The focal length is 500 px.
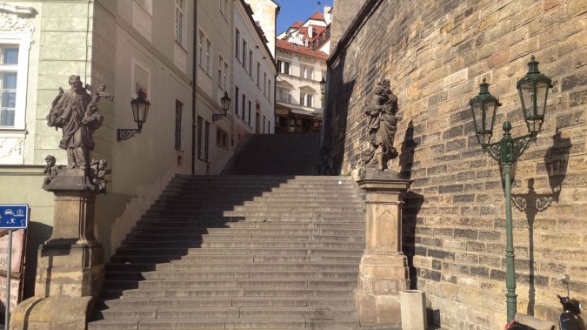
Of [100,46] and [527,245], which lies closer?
[527,245]

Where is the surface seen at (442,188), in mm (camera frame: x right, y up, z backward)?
(2478, -391, -8416)

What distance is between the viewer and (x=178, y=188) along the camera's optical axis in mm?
13583

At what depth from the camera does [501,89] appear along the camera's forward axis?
7.15 m

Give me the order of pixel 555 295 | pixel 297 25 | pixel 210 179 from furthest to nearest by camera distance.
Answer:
pixel 297 25
pixel 210 179
pixel 555 295

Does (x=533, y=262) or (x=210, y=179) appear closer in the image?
(x=533, y=262)

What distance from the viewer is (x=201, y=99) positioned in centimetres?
1725

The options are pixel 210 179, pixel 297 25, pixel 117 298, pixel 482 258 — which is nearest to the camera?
pixel 482 258

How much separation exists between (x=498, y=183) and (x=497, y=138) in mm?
658

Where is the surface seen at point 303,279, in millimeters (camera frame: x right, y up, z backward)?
(181, -2152, -9539)

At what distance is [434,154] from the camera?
8.78m

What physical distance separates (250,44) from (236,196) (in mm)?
17440

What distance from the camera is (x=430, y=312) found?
8416 mm

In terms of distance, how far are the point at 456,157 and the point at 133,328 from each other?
229 inches

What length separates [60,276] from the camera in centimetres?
799

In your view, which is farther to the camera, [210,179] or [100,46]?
[210,179]

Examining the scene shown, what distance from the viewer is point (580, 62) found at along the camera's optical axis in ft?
19.0

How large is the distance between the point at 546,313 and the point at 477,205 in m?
1.89

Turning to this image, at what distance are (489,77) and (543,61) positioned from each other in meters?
1.11

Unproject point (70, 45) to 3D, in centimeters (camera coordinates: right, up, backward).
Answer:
(-399, 213, -904)

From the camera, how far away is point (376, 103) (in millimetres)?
8962

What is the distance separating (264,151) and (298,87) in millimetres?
24619

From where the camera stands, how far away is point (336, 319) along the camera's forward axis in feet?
27.5
